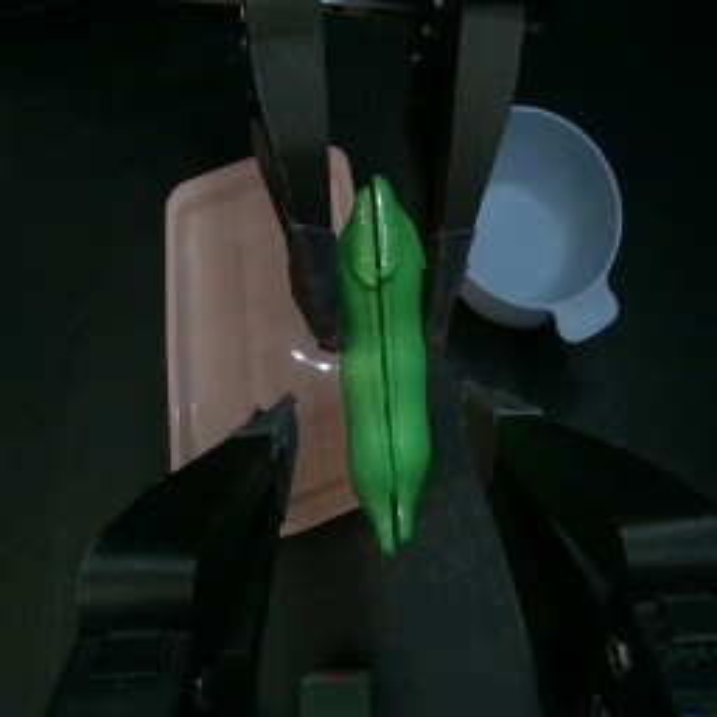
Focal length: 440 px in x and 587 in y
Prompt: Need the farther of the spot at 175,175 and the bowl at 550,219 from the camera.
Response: the spot at 175,175

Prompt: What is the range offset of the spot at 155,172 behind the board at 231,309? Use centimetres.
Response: approx. 6.6 cm

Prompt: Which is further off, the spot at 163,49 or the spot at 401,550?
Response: the spot at 163,49

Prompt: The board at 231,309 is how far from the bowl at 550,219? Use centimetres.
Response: approx. 28.1 cm

